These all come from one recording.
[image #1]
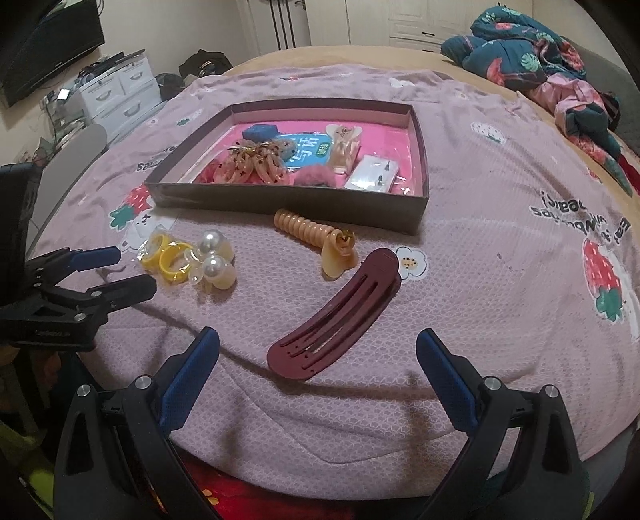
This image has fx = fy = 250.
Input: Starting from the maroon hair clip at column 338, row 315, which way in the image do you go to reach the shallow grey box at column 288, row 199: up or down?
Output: up
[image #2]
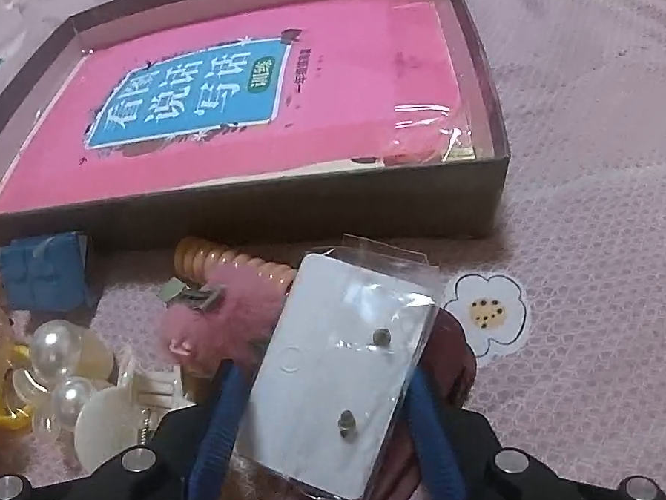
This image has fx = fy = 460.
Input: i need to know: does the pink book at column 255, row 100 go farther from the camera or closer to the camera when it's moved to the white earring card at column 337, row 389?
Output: closer
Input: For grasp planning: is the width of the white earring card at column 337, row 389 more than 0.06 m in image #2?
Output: No
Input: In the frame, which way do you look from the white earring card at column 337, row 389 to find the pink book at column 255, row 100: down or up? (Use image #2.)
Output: up
